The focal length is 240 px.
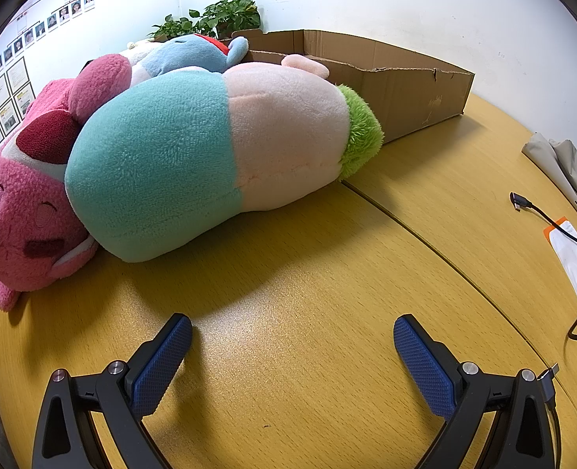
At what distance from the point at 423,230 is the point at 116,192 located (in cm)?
18.1

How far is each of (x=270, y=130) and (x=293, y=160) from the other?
0.021 m

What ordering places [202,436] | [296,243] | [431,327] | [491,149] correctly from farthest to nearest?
[491,149]
[296,243]
[431,327]
[202,436]

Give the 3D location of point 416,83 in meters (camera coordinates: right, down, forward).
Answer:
(0.121, -0.147, 0.174)

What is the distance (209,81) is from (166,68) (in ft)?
0.468

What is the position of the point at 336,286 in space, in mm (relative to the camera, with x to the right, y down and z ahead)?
(26, 28, 127)

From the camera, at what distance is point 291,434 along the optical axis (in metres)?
0.079

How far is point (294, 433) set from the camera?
79 millimetres

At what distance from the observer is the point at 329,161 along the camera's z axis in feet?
0.422

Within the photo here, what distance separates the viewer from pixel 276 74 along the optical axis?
0.102 m

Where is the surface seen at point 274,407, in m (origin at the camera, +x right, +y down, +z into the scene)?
(-0.007, 0.077, 0.087)

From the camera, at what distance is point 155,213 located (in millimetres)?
96

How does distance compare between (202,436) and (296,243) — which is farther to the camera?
(296,243)

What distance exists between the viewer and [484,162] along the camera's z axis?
219 mm

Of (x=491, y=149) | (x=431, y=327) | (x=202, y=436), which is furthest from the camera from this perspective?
(x=491, y=149)

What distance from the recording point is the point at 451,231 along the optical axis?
0.492ft

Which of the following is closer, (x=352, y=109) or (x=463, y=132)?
(x=352, y=109)

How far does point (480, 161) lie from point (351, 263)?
245 mm

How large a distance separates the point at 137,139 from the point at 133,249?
0.175 ft

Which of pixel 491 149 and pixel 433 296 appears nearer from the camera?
pixel 433 296

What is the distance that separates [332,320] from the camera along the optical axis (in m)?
0.114

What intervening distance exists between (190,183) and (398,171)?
173mm

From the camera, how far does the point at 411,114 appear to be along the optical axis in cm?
20.9
